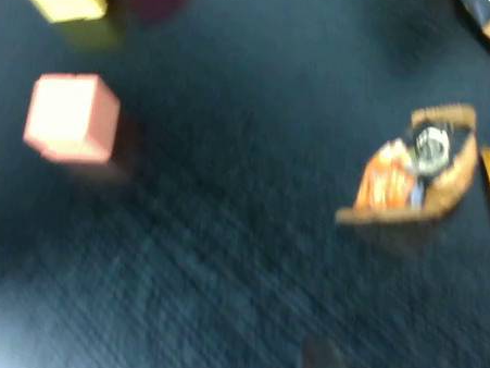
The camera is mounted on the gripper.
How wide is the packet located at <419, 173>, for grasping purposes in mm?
44

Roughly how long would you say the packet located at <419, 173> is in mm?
69

